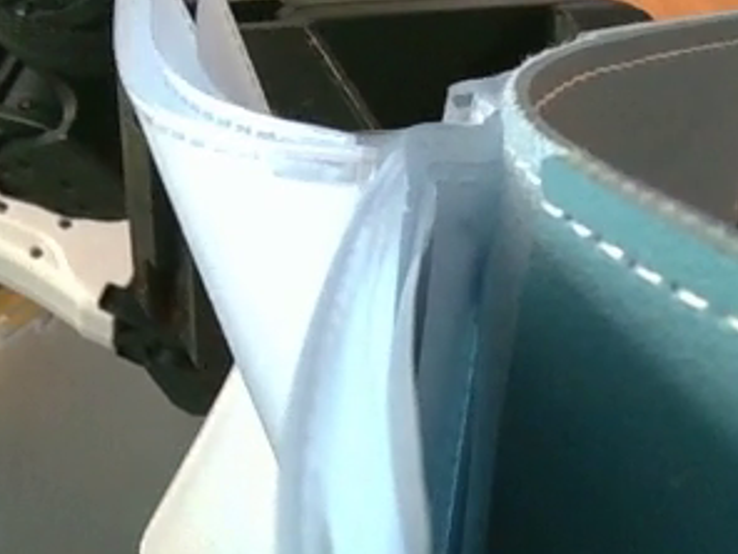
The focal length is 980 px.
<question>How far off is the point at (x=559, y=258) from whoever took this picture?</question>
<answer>About 3.3 in</answer>
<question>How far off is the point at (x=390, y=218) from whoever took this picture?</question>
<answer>About 3.7 in</answer>
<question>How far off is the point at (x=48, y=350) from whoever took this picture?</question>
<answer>About 30.8 in</answer>
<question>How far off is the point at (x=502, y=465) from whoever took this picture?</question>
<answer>About 3.8 in</answer>
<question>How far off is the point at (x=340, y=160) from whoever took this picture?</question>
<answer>About 3.9 in</answer>
